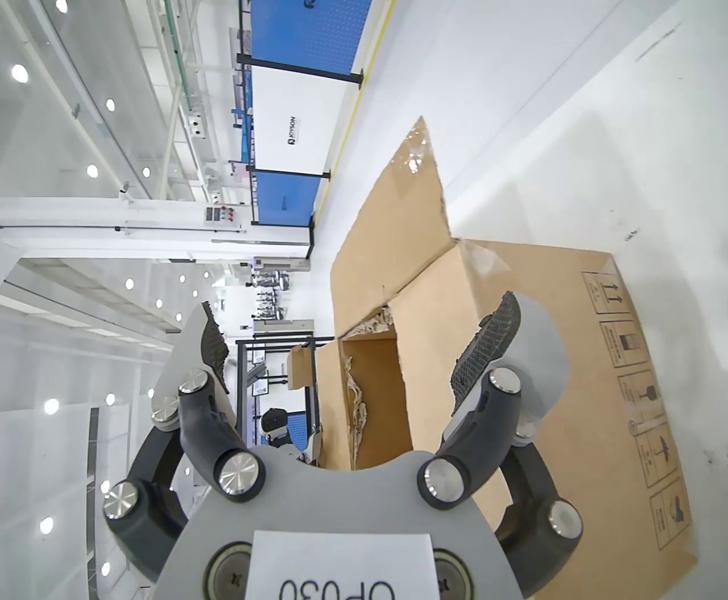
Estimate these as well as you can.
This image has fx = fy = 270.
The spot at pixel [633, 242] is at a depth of 0.19 meters.
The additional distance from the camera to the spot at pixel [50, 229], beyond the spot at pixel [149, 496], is 2.90 meters.
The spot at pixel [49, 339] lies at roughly 3.51 meters from the camera.
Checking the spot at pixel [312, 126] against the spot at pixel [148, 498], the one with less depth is the spot at pixel [148, 498].
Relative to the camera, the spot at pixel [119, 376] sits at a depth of 4.72 meters.
